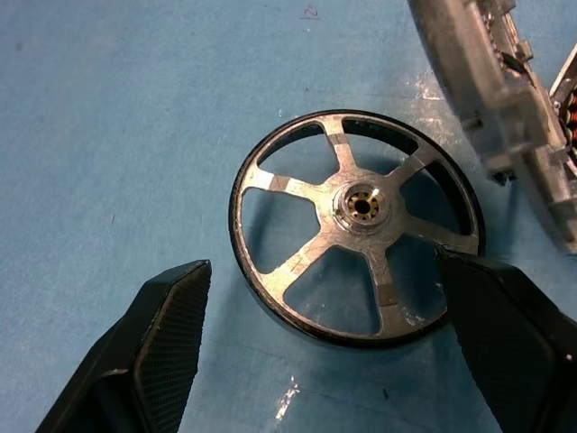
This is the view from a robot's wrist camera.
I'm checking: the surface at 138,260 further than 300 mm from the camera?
No.
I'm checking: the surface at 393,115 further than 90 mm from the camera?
Yes.
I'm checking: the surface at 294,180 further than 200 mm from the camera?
No.
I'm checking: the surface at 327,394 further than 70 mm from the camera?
Yes.
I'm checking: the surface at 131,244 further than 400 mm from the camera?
No.
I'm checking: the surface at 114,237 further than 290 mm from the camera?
No.
